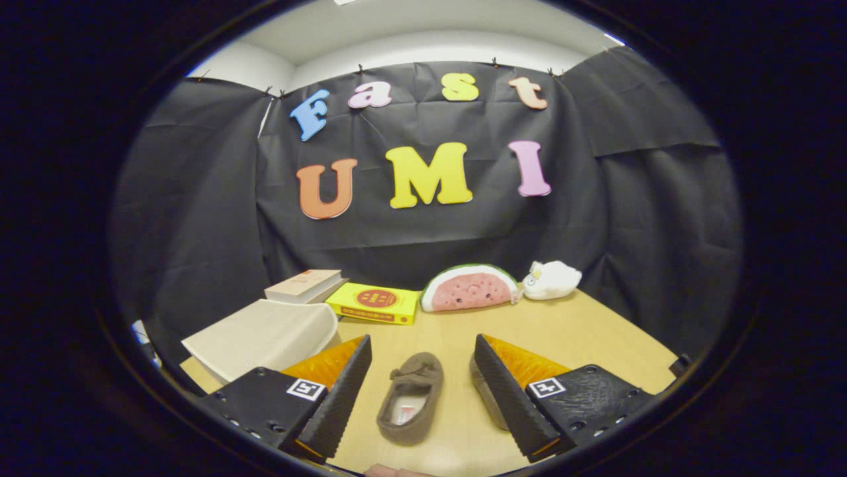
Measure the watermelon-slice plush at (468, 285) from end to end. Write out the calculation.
Actual span ≈ 27.9 cm
Edges: (423, 290), (516, 281)
Apparent span = sqrt((516 - 423)^2 + (290 - 281)^2) = 93 px
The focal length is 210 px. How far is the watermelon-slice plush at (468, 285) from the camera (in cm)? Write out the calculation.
Depth = focal length * actual span / apparent span = 210 * 27.9 / 93 = 63.0 cm
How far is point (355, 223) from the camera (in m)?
0.93
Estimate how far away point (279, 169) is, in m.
0.94
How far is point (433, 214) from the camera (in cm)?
90.7
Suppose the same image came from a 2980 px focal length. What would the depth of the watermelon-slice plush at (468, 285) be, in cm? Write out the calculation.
Depth = focal length * actual span / apparent span = 2980 * 27.9 / 93 = 894.0 cm
